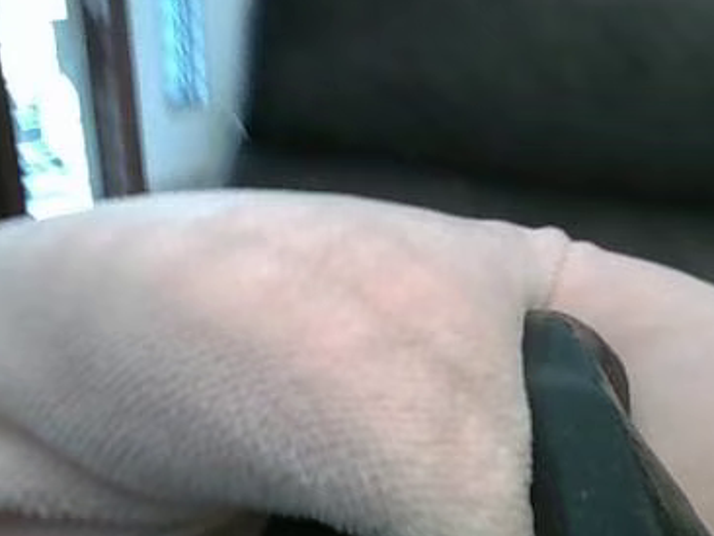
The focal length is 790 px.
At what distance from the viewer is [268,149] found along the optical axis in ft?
2.573

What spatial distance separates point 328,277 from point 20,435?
0.097ft

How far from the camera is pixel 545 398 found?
6.4cm

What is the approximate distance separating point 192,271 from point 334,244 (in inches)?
0.47

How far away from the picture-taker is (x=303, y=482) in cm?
5.5

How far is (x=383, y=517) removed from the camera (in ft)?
0.178

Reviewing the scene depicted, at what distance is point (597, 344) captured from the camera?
0.277ft

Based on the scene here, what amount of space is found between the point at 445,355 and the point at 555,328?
26 millimetres

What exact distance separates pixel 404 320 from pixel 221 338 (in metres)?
0.014

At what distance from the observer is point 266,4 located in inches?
30.19

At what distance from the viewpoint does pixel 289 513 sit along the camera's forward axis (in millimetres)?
58

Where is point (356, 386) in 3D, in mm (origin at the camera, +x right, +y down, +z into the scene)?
(0, 9, 57)

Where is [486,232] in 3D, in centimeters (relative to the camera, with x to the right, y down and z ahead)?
(1.7, -0.5, 10.0)

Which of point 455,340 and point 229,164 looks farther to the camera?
point 229,164

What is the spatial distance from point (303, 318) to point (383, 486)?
14mm

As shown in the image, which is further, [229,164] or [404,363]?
[229,164]

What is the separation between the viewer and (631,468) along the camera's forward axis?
0.194 ft

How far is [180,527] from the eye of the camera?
0.065 metres

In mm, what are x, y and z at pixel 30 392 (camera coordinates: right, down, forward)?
(-27, 10, 65)
